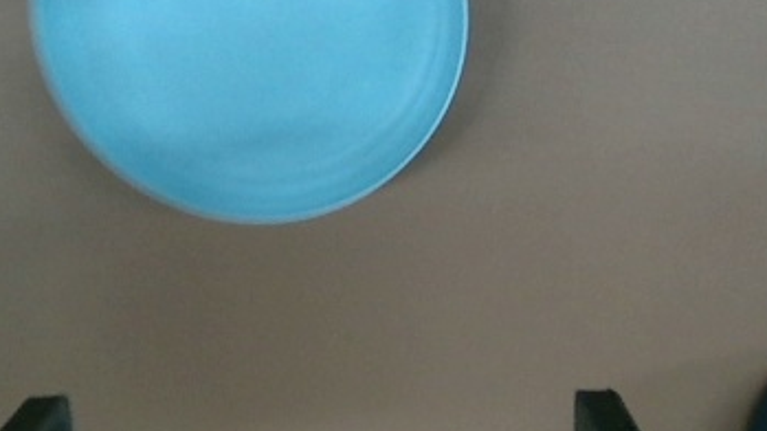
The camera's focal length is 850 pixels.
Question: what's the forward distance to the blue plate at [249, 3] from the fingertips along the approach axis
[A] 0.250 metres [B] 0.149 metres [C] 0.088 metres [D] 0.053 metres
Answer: A

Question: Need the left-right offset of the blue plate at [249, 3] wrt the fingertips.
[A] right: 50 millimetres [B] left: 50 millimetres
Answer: B

